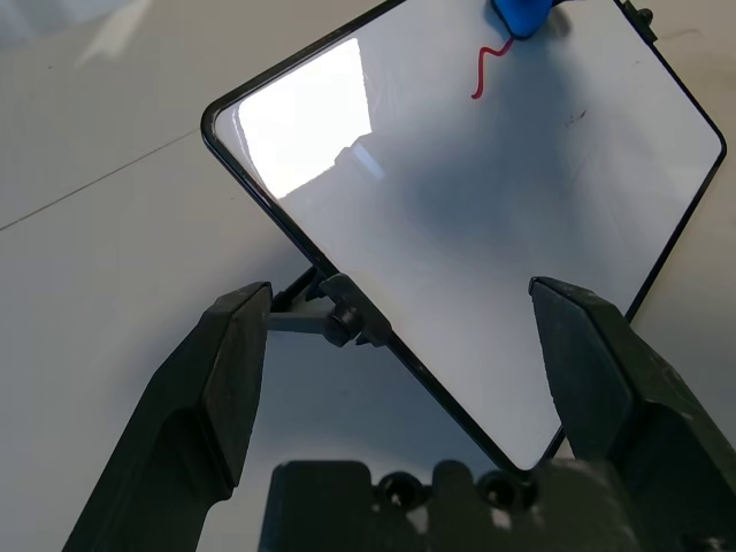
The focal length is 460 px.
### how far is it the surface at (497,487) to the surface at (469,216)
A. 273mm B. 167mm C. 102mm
B. 167mm

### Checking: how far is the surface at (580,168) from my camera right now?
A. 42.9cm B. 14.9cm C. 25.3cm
C. 25.3cm

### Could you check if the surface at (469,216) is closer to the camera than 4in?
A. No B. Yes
A. No

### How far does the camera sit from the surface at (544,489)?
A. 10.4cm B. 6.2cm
B. 6.2cm

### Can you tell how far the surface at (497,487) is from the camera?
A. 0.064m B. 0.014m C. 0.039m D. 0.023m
A. 0.064m

